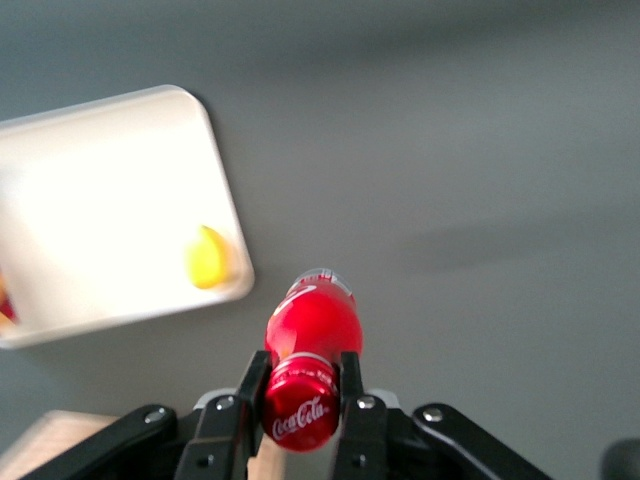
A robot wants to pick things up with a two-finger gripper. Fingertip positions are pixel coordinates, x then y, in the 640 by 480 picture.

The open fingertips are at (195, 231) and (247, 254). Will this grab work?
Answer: No

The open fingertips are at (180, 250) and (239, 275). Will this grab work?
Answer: Yes

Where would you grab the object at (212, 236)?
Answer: [[186, 238], [241, 282]]

